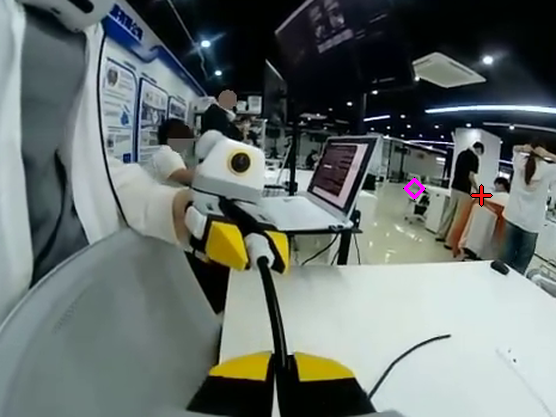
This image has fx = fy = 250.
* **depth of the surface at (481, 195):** 217cm
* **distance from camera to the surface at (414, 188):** 405cm
